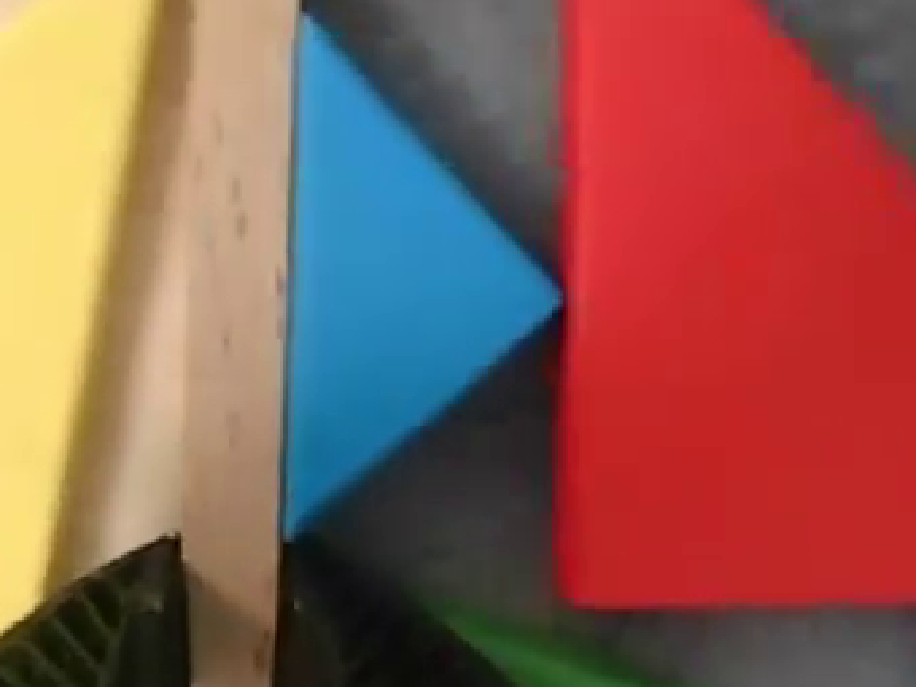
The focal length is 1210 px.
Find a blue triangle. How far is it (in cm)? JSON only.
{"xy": [410, 300], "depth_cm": 10.9}
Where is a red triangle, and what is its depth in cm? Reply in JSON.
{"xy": [817, 408], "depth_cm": 11.0}
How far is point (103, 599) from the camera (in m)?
0.112
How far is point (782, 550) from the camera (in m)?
0.112
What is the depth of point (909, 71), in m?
0.111
